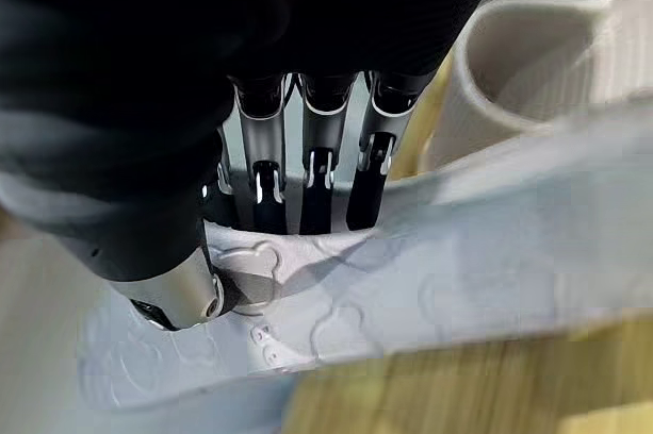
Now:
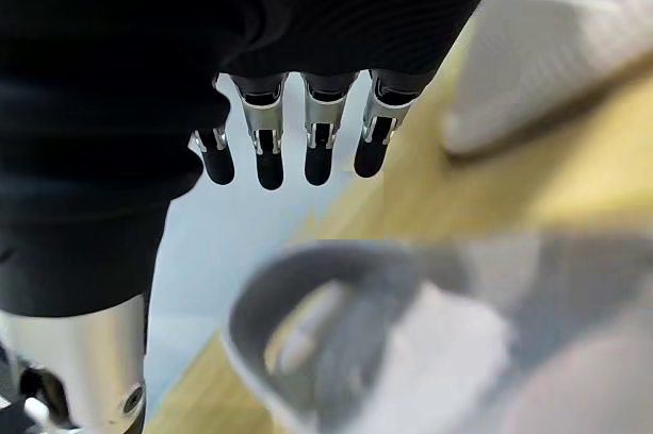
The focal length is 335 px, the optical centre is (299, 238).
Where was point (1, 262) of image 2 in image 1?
on the gripper
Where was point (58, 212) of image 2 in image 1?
on the gripper
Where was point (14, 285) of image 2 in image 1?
on the gripper
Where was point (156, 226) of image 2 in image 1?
on the gripper
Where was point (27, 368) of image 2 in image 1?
on the gripper
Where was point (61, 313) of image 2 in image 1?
on the gripper
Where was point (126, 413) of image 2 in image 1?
on the gripper
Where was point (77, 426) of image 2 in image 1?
on the gripper
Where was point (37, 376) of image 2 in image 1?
on the gripper
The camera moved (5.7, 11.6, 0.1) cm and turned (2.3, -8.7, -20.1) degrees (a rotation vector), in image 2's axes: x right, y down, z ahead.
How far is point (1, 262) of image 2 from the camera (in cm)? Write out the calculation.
In image 1: it moves with the camera, so can't triangulate
Estimated depth: about 5.4 cm
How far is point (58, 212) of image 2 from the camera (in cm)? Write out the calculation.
In image 1: it moves with the camera, so can't triangulate
Estimated depth: about 5.1 cm
